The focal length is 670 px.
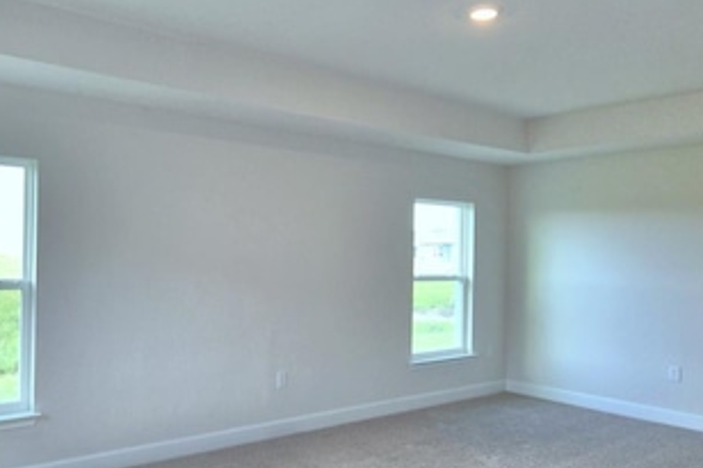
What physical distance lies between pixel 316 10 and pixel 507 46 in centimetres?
122

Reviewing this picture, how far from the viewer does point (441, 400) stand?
6102 mm

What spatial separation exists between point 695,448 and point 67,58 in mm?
4827

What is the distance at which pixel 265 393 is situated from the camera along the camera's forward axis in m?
4.80

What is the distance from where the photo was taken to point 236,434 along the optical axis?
460 cm

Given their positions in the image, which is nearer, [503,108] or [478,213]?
[503,108]

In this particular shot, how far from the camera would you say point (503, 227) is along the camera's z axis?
6.77 metres

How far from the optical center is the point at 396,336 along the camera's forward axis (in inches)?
226

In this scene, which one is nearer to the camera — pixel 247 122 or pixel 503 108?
pixel 247 122

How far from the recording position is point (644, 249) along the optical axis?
5.80 m

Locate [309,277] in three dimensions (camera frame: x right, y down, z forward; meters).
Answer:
(-0.34, 0.33, 5.08)

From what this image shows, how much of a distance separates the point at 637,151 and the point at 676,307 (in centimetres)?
131

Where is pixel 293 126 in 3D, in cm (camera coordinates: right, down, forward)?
(-43, -75, 473)

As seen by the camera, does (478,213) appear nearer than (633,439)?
No

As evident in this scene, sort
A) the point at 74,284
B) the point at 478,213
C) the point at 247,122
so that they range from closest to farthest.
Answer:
the point at 74,284
the point at 247,122
the point at 478,213

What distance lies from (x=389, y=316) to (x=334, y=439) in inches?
48.7

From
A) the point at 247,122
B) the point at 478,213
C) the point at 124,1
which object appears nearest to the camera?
the point at 124,1

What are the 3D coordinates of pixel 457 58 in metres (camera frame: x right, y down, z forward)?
(0.62, -1.05, 4.14)

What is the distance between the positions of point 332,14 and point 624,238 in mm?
3682

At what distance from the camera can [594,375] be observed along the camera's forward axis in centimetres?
609

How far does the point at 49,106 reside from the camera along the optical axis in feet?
12.3

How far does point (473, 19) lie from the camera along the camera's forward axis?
3452 mm

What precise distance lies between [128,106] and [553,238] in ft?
13.4
